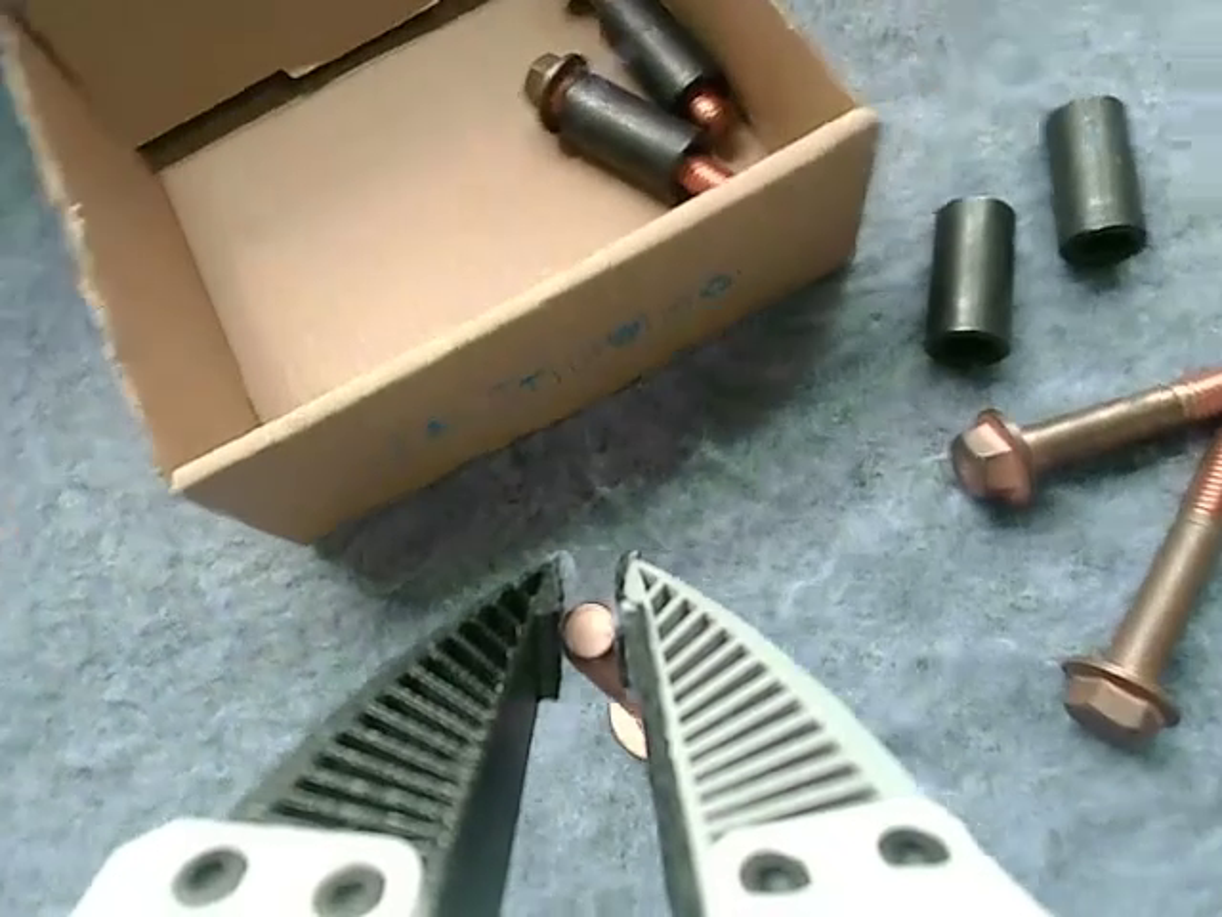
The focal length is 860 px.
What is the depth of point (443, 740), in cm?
9.2
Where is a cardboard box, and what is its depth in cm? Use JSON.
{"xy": [375, 281], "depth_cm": 22.2}
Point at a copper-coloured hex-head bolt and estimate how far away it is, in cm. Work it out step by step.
Location: (999, 459)
Opposite edges: (954, 466), (1189, 425)
Span in the image = √((1189 − 954)² + (466 − 425)²) = 239 px
Physical span ≈ 4.8 cm
Depth = focal length × physical span ÷ span in the image = 860 × 4.8 ÷ 239 = 17.3 cm
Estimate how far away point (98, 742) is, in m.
0.20
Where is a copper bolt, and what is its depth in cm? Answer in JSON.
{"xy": [592, 639], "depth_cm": 12.1}
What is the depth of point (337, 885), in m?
0.07
